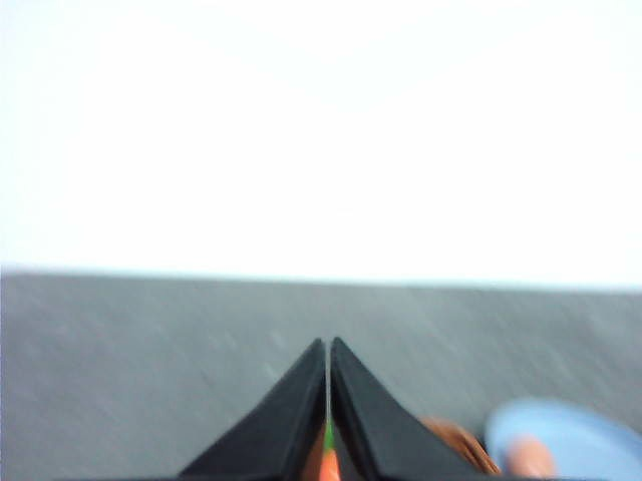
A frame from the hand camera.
<question>If you stretched a string from the spot at pixel x=477, y=299 straight to the plate at pixel x=566, y=445, how long would it be? (in mm) Roughly is fine.</question>
<answer>376 mm</answer>
<question>Estimate depth: the plate at pixel x=566, y=445. (in mm) Roughly is fine.</question>
<answer>516 mm</answer>
<question>distance from camera to the spot at pixel x=444, y=100? (in mm) Roughly is fine.</question>
<answer>780 mm</answer>
<question>The spot at pixel x=477, y=299 vs the spot at pixel x=139, y=206, which is nearer the lens?</question>
<answer>the spot at pixel x=139, y=206</answer>
<question>Please verify whether the lens is less than 1100 mm from the spot at pixel x=601, y=105.</question>
<answer>yes</answer>
